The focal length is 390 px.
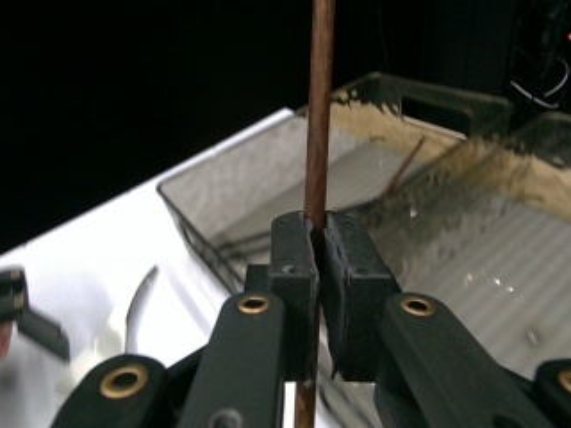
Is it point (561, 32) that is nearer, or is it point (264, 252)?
point (264, 252)

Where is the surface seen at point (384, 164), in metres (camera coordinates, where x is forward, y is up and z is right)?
(0.406, 0.051, 0.103)

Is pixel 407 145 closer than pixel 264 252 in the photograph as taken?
No

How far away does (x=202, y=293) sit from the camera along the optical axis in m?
0.326

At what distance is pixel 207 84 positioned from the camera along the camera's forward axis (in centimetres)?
88.7

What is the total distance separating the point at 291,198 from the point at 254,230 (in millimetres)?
55

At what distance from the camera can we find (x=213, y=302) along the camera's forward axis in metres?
0.316

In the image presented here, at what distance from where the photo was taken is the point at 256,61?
931 millimetres

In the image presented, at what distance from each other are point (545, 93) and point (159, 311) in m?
1.439

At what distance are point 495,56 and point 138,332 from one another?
1224mm

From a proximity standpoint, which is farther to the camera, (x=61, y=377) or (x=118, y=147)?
(x=118, y=147)

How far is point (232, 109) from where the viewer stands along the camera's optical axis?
37.19 inches

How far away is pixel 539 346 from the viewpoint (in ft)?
0.772

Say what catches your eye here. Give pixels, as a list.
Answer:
- single brown chopstick [320,107]

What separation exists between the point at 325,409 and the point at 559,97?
5.030ft

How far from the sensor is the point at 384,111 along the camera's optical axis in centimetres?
42.7

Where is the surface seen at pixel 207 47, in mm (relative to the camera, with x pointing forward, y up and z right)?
(857, 372, -173)

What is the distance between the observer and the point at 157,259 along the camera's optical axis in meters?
0.371
